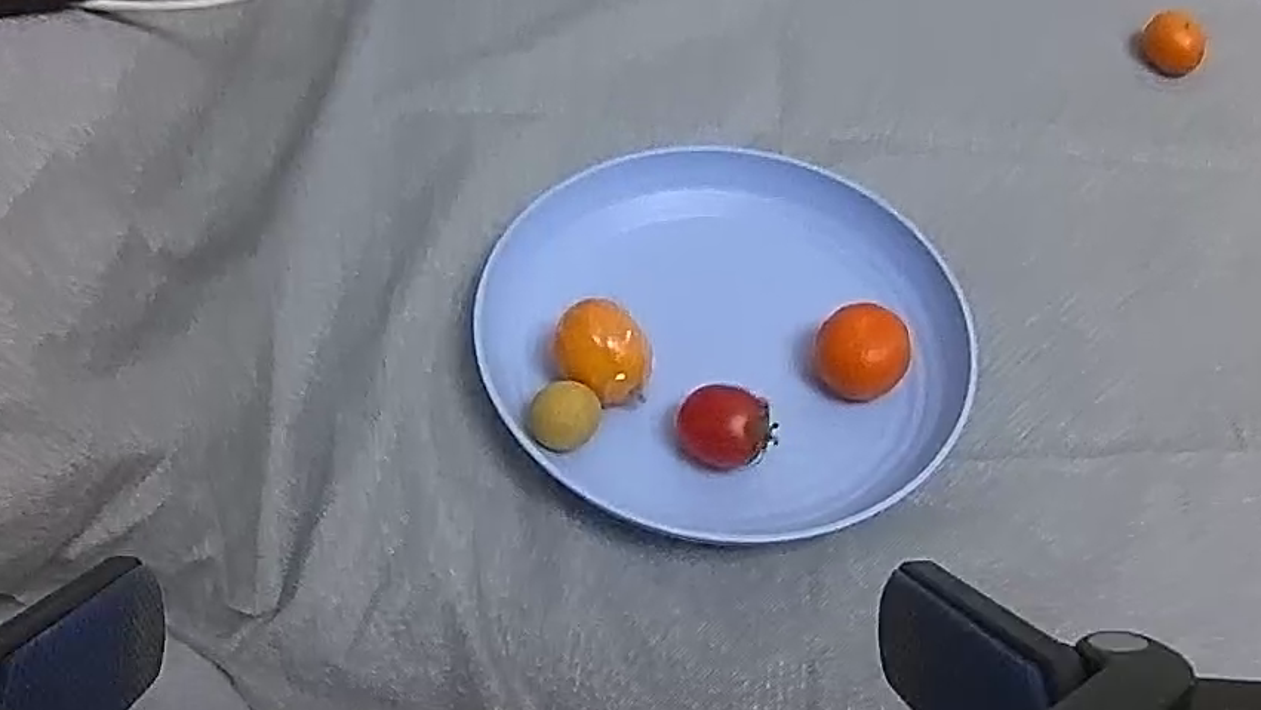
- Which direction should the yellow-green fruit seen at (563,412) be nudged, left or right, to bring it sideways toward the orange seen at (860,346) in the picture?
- Right
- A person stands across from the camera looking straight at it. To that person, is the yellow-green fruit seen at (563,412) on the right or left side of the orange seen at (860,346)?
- Right
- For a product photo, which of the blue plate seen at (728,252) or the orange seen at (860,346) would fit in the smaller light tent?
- The orange
